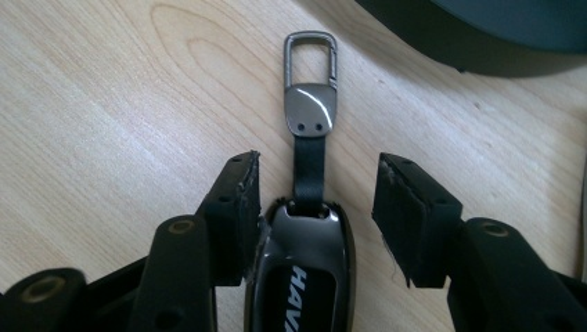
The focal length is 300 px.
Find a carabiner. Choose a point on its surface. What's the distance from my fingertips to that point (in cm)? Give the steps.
Where the fingertips would meet: at (316, 183), depth ~ 11.2 cm
Carabiner: at (310, 97), depth ~ 11.1 cm
Forward = object depth - fingertip depth = 11.1 - 11.2 = -0.1 cm
Right of the fingertips ~ -0.2 cm
Down from the fingertips ~ -3.2 cm
Total distance = sqrt(forward**2 + right**2 + down**2) = sqrt((-0.1)**2 + (-0.2)**2 + (-3.2)**2) = 3.2 cm
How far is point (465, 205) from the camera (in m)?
0.123
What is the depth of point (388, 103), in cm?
12.3
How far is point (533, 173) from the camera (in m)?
0.122
